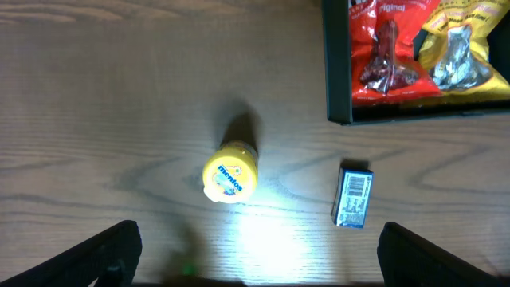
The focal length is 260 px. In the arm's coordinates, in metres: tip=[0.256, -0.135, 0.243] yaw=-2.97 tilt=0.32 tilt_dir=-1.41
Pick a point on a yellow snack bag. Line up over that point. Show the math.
Yellow snack bag: at (459, 25)
Going straight down, the gripper lands at: (255, 143)
Error right in the image ≈ 0.216 m
Error up in the image ≈ 0.138 m
Image right, in the arm's axes = (cos(yaw), sin(yaw)) = (cos(-2.97), sin(-2.97)) = (-0.985, -0.171)
Image up, in the arm's axes = (-sin(yaw), cos(yaw)) = (0.171, -0.985)
Move = error right * image right + error up * image up = 0.216 * (-0.985, -0.171) + 0.138 * (0.171, -0.985) = (-0.189, -0.173) m
Target = tip + move = (0.256, -0.135) + (-0.189, -0.173) = (0.067, -0.308) m
Length of the move = sqrt((-0.189)^2 + (-0.173)^2) = 0.256 m
Lined up to begin with (within 0.02 m)? 0.256 >= 0.02, so no
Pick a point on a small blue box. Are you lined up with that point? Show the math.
Small blue box: at (355, 179)
Going straight down, the gripper lands at: (255, 143)
Error right in the image ≈ 0.128 m
Error up in the image ≈ -0.041 m
Image right, in the arm's axes = (cos(yaw), sin(yaw)) = (cos(-2.97), sin(-2.97)) = (-0.985, -0.171)
Image up, in the arm's axes = (-sin(yaw), cos(yaw)) = (0.171, -0.985)
Move = error right * image right + error up * image up = 0.128 * (-0.985, -0.171) + (-0.041) * (0.171, -0.985) = (-0.133, 0.018) m
Target = tip + move = (0.256, -0.135) + (-0.133, 0.018) = (0.123, -0.117) m
Length of the move = sqrt((-0.133)^2 + 0.018^2) = 0.134 m
Lined up (within 0.02 m)? 0.134 >= 0.02, so no
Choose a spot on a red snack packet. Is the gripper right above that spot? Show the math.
Red snack packet: at (392, 80)
Going straight down, the gripper lands at: (255, 143)
Error right in the image ≈ 0.149 m
Error up in the image ≈ 0.079 m
Image right, in the arm's axes = (cos(yaw), sin(yaw)) = (cos(-2.97), sin(-2.97)) = (-0.985, -0.171)
Image up, in the arm's axes = (-sin(yaw), cos(yaw)) = (0.171, -0.985)
Move = error right * image right + error up * image up = 0.149 * (-0.985, -0.171) + 0.079 * (0.171, -0.985) = (-0.133, -0.103) m
Target = tip + move = (0.256, -0.135) + (-0.133, -0.103) = (0.123, -0.238) m
Length of the move = sqrt((-0.133)^2 + (-0.103)^2) = 0.168 m
Lined up (within 0.02 m)? 0.168 >= 0.02, so no
